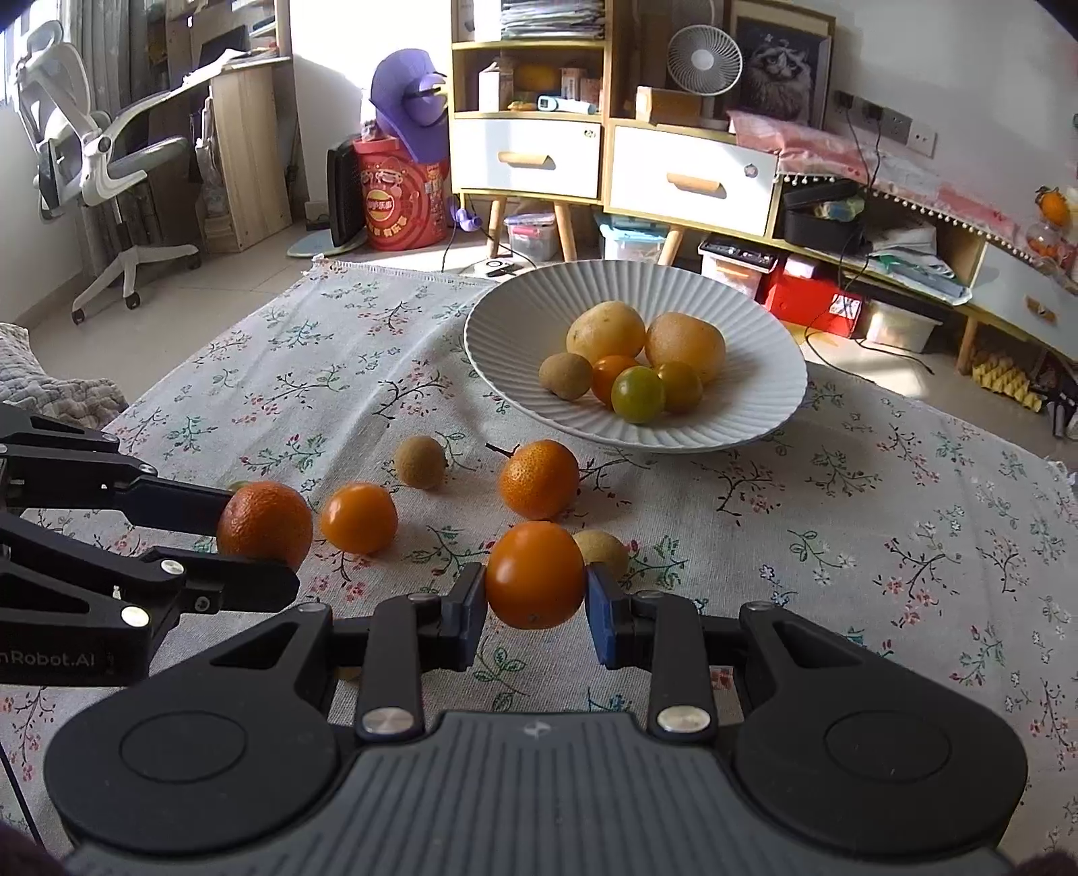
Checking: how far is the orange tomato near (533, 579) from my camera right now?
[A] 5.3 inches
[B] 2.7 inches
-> A
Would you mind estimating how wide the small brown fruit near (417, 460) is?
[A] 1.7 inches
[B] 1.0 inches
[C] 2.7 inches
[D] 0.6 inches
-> B
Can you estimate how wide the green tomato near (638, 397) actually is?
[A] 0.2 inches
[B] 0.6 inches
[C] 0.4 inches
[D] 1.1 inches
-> D
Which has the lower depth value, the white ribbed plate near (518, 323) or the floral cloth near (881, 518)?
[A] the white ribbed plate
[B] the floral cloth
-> B
